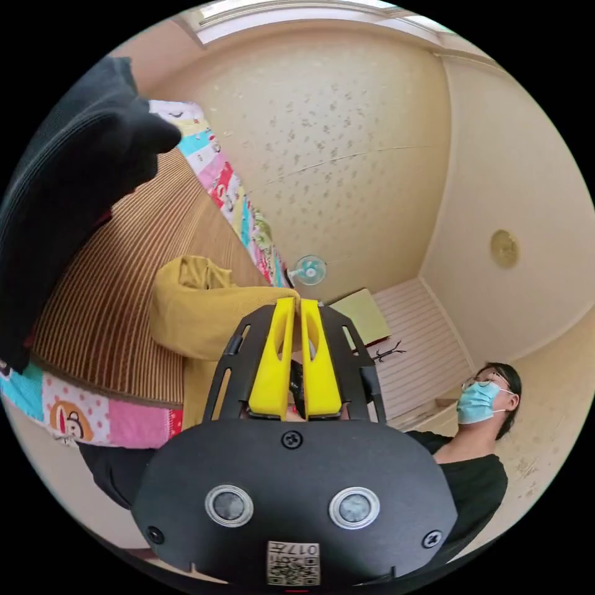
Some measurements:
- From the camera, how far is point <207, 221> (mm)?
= 643
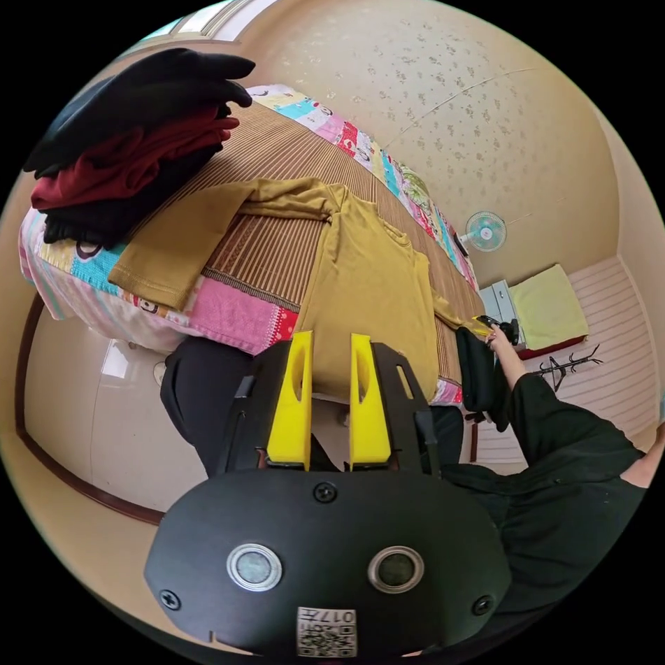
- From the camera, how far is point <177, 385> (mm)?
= 224
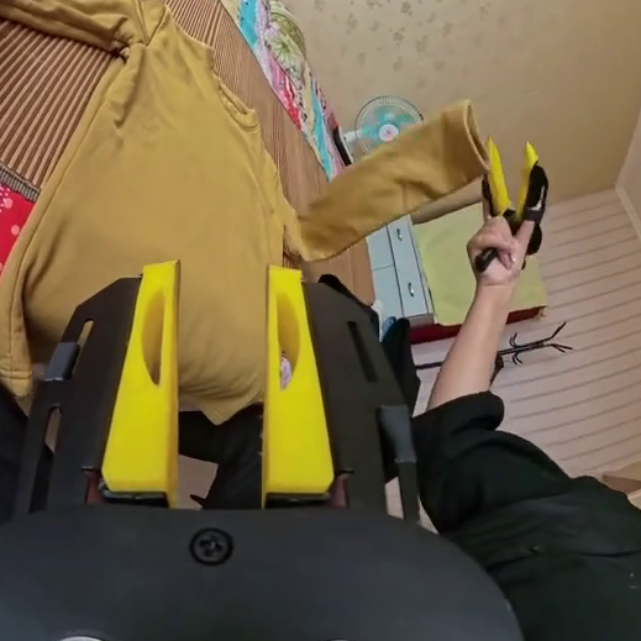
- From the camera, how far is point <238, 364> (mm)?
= 511
